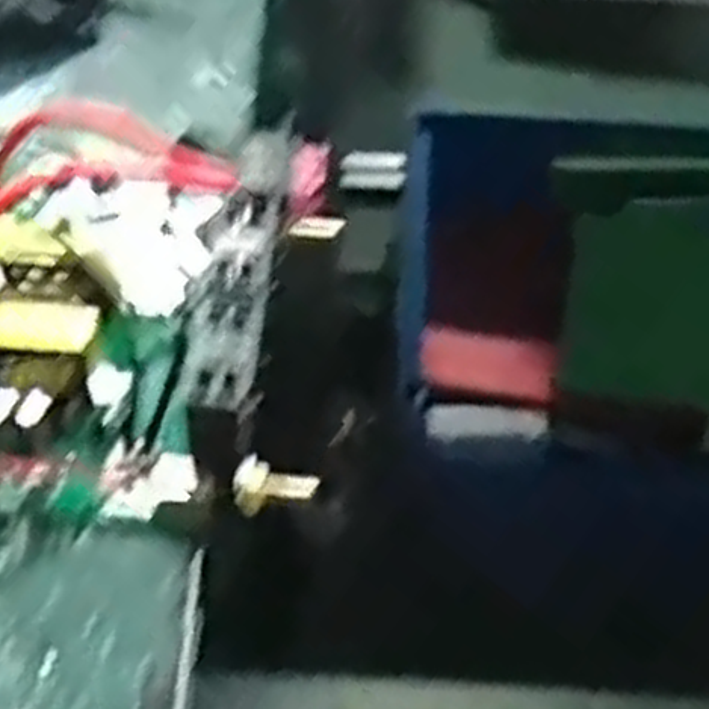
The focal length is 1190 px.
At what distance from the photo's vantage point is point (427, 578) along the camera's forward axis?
1131 mm

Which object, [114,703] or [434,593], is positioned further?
[434,593]

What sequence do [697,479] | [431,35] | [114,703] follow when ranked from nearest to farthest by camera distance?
[114,703] < [697,479] < [431,35]

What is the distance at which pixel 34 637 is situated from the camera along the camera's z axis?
376 mm

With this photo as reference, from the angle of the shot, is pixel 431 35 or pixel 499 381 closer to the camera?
pixel 499 381

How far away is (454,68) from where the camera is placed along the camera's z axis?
4.787 feet

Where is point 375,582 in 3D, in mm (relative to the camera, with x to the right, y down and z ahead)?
(20, 212, 1132)

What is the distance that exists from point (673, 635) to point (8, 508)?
811 millimetres

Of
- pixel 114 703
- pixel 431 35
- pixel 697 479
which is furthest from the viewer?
pixel 431 35

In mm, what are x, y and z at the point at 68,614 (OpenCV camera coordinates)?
(-90, 81, 380)

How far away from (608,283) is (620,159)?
0.130 meters

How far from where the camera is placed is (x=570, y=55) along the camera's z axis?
1.450 meters

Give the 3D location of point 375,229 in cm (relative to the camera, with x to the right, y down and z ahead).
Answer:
(2.2, -13.2, 124.2)

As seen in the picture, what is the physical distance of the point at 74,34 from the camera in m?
0.485

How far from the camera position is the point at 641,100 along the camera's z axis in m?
1.474

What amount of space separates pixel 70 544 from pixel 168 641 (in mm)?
44

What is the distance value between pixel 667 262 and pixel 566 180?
0.394ft

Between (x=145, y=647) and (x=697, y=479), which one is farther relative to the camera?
(x=697, y=479)

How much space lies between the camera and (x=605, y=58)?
1.443 m

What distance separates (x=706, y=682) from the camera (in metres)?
1.082

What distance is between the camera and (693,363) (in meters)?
1.062

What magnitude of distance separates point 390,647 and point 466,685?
77 mm
